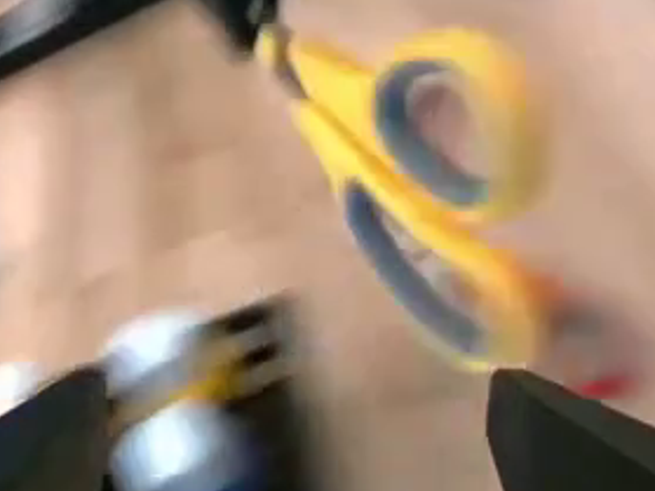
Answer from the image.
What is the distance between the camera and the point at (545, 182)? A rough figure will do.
About 15 in.
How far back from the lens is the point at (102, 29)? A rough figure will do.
About 25 in.
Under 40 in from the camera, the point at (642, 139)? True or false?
True.
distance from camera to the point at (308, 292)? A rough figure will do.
About 16 in.
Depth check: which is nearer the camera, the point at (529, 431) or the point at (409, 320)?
The point at (529, 431).
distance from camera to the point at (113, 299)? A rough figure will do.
About 17 in.
